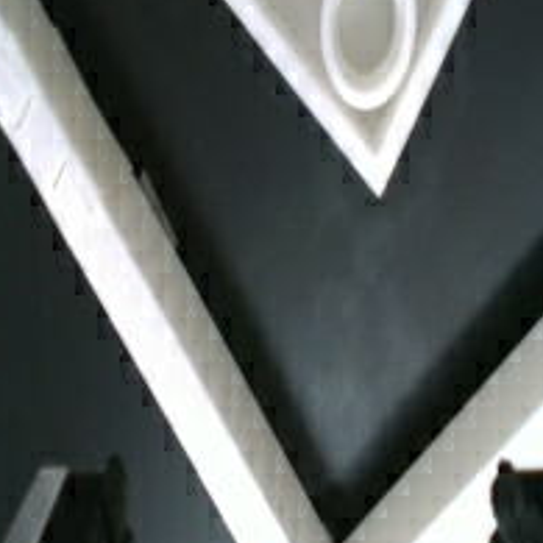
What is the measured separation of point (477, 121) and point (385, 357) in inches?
2.78

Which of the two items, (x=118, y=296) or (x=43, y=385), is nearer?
(x=118, y=296)

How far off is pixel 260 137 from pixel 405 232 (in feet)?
0.226

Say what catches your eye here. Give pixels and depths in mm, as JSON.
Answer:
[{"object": "round socket", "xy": [368, 32], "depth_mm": 181}]

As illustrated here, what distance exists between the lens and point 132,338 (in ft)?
0.647

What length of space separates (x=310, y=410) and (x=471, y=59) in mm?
114

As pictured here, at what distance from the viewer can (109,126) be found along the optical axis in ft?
0.684

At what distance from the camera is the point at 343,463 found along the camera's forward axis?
0.720 feet

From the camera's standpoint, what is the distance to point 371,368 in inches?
8.20

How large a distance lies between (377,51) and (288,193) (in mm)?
51

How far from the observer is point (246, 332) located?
21.6 cm

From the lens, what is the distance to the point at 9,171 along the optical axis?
22.3 centimetres

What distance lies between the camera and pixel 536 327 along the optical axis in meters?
0.188

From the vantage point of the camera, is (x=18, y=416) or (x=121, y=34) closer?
(x=121, y=34)

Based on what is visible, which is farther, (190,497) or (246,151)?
(190,497)

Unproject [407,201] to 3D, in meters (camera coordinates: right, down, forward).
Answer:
(0.060, -0.017, 0.192)

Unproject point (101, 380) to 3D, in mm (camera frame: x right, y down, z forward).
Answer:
(-90, 33, 237)

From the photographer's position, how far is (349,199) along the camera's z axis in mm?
196
